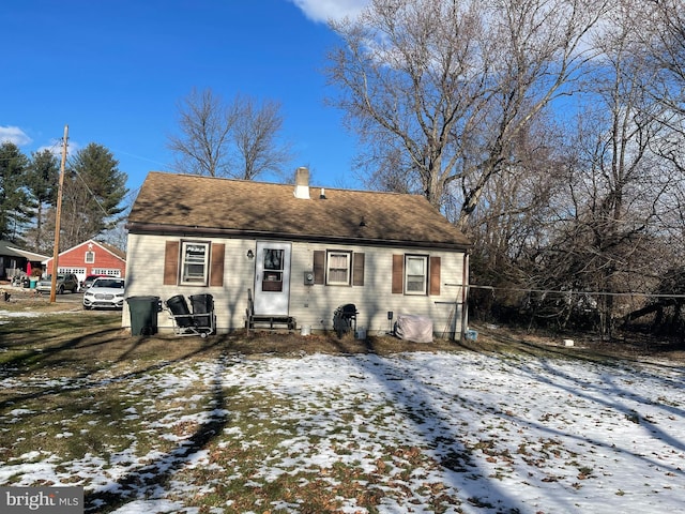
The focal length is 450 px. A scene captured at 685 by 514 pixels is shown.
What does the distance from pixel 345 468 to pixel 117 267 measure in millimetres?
47585

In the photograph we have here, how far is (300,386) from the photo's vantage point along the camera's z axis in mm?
8031

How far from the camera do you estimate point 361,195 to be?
17734mm

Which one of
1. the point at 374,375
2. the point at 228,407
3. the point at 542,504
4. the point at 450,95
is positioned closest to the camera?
the point at 542,504

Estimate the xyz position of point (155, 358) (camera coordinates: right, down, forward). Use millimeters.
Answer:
(-4055, 2196, 9852)

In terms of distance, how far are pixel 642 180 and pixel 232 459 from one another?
55.0 ft

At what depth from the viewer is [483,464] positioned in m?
5.10

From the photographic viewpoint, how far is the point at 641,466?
531cm

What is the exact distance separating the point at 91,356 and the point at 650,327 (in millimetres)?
20082

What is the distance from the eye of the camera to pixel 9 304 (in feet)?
66.7

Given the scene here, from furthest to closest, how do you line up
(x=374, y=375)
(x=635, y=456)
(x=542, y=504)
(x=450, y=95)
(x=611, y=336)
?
(x=450, y=95), (x=611, y=336), (x=374, y=375), (x=635, y=456), (x=542, y=504)

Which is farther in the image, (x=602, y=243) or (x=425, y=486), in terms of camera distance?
(x=602, y=243)

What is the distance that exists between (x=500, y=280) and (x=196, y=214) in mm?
14803

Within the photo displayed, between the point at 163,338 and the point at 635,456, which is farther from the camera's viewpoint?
the point at 163,338

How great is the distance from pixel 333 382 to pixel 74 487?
16.1 ft

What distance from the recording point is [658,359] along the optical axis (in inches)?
548

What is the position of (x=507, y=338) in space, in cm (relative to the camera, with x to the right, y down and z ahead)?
(604, 299, 1658)

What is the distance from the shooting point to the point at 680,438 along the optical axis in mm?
6398

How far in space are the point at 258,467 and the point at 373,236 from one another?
9.95 metres

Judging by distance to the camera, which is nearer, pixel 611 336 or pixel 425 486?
pixel 425 486

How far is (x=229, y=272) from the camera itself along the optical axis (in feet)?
43.3

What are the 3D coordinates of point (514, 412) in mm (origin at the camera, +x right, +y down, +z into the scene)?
(2737, 2481, 7230)

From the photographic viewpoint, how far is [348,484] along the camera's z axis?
4363mm
